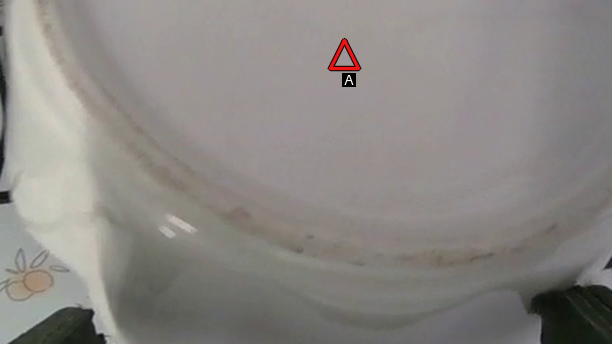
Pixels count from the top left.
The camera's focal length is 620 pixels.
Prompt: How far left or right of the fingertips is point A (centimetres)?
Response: right 0.3 cm

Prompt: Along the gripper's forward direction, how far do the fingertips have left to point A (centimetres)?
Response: 1.9 cm

